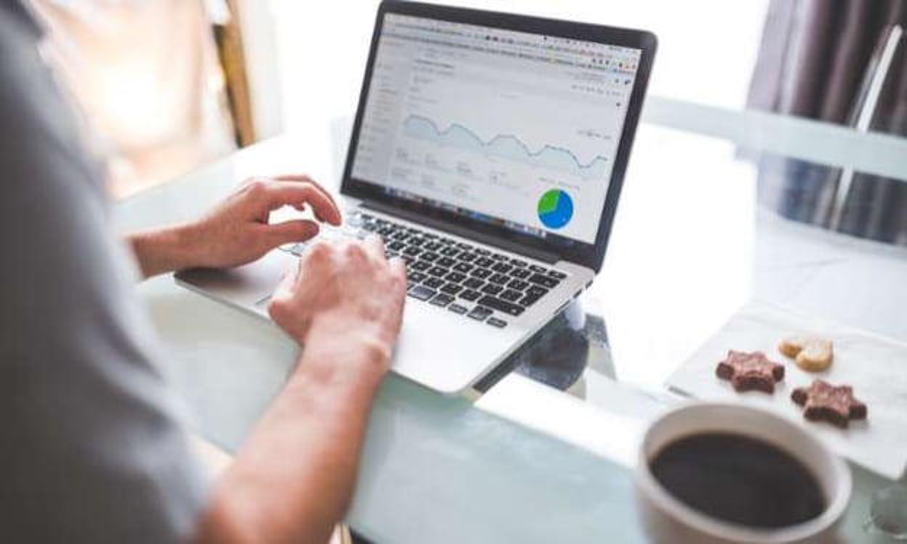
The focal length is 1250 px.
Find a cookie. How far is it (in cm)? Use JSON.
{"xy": [829, 403], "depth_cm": 97.8}
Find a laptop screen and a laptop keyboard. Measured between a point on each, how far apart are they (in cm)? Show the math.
Laptop screen: at (496, 124), depth ≈ 125.1 cm
Laptop keyboard: at (455, 271), depth ≈ 118.2 cm
Difference across the image ≈ 15.3 cm
Depth difference = 125.1 − 118.2 = 6.9 cm
Total distance = √(difference across the image² + depth difference²) = √(15.3² + 6.9²) = 16.8 cm
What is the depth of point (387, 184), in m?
1.322
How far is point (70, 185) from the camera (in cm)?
75.7
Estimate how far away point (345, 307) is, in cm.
103.8
